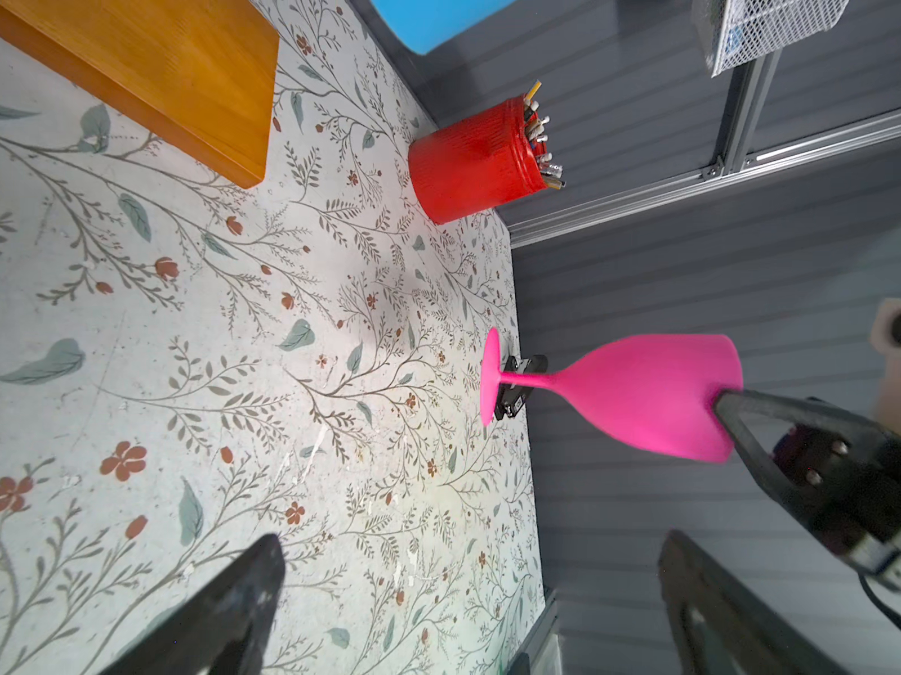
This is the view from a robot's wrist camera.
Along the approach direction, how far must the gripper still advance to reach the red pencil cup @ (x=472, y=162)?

The red pencil cup @ (x=472, y=162): 42.4 cm.

